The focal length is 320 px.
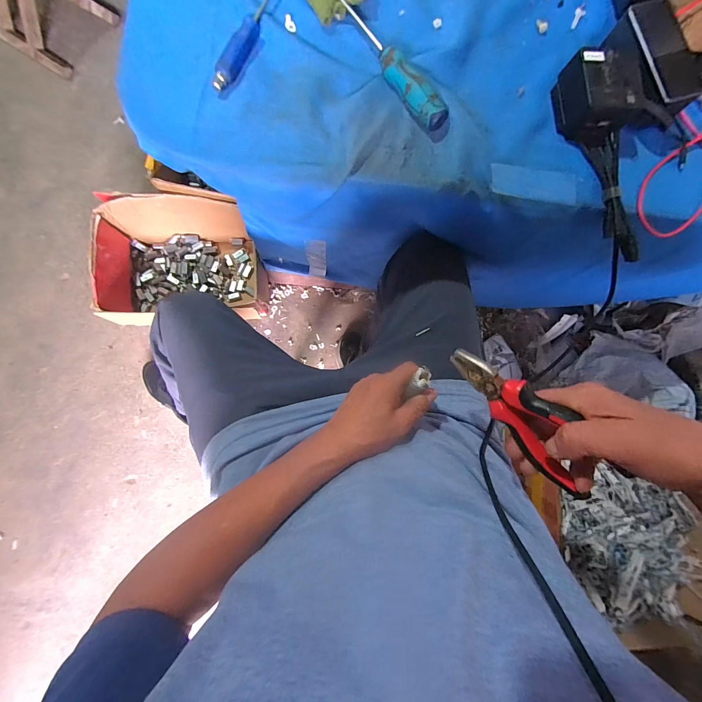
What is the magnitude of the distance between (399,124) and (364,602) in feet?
1.529

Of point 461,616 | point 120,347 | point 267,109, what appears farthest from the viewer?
point 120,347

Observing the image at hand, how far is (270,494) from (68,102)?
138.8cm

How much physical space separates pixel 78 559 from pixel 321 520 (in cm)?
95.8

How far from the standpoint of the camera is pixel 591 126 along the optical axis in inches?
15.28

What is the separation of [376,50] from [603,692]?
578 mm

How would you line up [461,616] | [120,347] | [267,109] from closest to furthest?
[461,616], [267,109], [120,347]

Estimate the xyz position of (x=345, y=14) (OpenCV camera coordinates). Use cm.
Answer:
(-0.7, -40.2, 37.8)

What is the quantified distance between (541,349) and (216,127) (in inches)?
38.35

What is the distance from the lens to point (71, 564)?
0.818m

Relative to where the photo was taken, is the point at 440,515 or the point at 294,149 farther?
the point at 294,149

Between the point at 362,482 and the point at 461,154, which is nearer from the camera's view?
the point at 362,482

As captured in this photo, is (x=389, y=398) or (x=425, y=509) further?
(x=389, y=398)

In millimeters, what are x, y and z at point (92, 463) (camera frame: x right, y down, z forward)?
(-707, 307, 864)

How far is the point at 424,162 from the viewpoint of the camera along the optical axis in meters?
0.374

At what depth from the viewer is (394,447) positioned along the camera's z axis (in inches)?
12.44

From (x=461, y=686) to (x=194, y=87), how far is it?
0.542 m

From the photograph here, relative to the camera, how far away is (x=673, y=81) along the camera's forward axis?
36.4cm

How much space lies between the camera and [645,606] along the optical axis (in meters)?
0.695

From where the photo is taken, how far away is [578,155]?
1.292ft

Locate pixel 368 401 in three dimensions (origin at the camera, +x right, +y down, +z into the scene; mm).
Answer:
(18, 51, 318)

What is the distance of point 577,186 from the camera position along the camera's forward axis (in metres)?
0.392

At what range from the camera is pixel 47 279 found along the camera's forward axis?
2.942ft
